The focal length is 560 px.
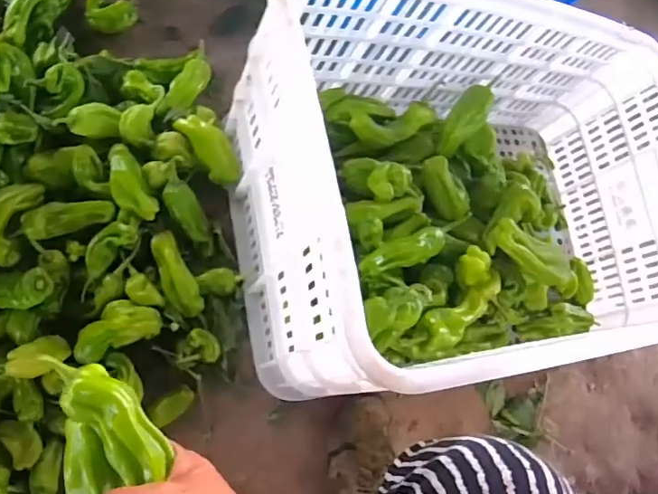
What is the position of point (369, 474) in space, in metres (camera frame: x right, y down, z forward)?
(0.054, 0.277, 0.642)

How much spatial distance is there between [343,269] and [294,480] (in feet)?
1.285

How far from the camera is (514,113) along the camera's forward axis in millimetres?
886

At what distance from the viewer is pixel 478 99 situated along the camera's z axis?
2.391 feet

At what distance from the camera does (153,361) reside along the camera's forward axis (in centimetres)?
64.1

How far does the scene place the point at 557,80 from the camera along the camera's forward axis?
30.87 inches

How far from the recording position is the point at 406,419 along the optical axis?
0.740 metres

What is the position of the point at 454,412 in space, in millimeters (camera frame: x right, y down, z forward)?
(191, 240, 791)

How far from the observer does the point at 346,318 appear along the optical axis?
15.57 inches

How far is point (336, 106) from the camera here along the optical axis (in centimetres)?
74.6

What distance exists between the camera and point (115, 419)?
0.285 m

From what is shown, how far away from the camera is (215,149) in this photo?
2.239 feet

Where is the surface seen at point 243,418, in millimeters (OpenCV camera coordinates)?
(-107, 215, 672)
